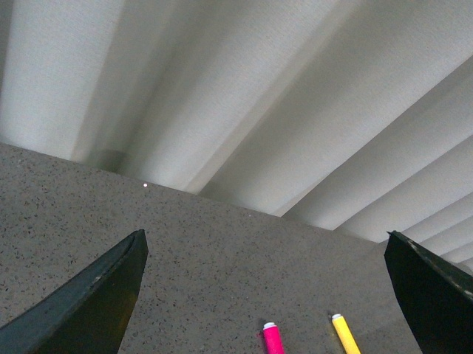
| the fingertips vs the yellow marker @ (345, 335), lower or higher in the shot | higher |
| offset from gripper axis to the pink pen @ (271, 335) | 2.9 centimetres to the right and 22.7 centimetres down |
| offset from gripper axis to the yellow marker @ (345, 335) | 13.1 centimetres to the right and 28.9 centimetres down |
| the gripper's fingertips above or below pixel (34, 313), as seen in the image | above |
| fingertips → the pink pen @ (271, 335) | 25.4 centimetres |
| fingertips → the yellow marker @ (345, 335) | 34.9 centimetres |
